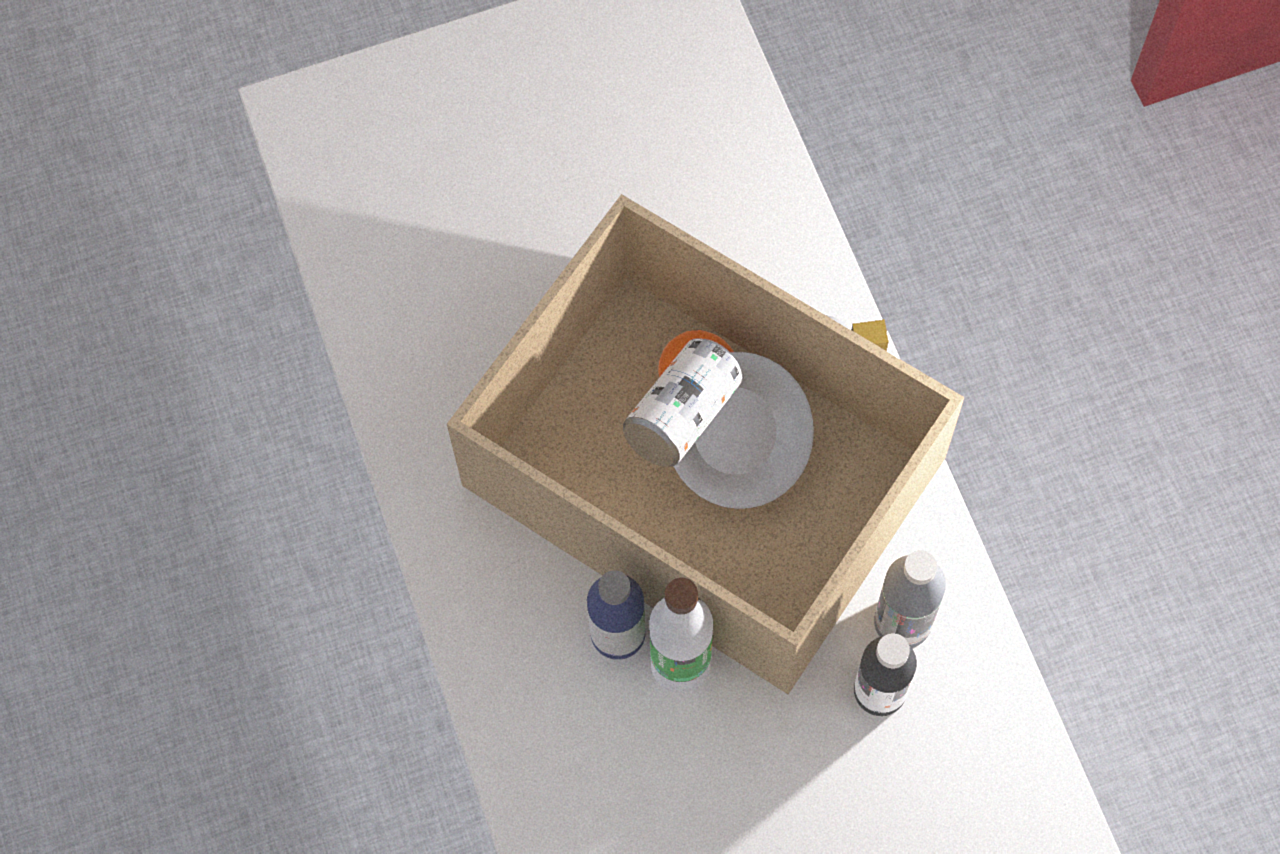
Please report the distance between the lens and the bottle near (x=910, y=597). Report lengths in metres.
Depth: 2.10 m.
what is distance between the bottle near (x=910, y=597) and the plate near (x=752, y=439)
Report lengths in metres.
Roughly 0.26 m in a straight line.
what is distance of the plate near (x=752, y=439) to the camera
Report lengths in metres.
Close to 2.27 m.
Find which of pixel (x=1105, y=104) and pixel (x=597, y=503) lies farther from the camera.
Pixel (x=1105, y=104) is more distant.
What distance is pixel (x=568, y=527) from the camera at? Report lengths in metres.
Close to 2.19 m.
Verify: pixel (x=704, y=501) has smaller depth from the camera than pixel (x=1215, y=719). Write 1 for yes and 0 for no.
1
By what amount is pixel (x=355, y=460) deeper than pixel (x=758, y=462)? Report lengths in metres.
Just about 0.87 m.
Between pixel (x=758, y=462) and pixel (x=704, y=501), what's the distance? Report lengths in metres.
It comes to 0.07 m.
